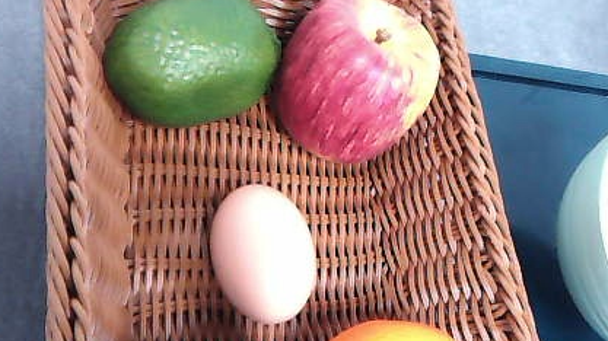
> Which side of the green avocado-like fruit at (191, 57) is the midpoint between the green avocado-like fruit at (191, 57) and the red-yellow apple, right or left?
Right.
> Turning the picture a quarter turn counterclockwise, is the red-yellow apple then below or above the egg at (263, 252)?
Above.
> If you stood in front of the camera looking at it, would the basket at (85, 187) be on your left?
No.
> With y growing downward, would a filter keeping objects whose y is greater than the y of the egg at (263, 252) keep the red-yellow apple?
No.
